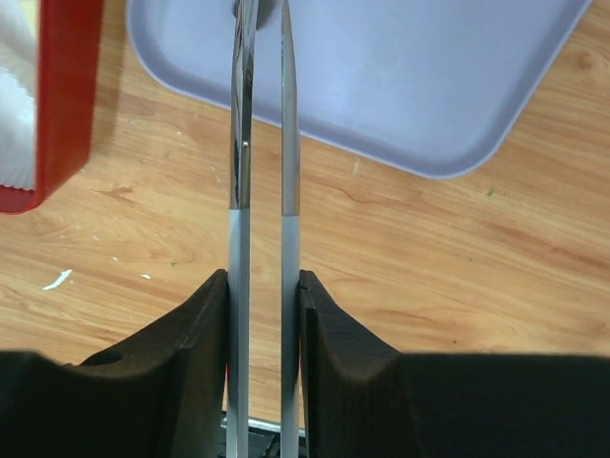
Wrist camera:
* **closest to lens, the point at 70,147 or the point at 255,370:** point at 70,147
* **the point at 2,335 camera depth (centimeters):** 35.1
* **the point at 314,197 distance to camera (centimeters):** 28.7
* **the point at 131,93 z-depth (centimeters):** 24.8
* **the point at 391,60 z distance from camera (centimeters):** 23.9
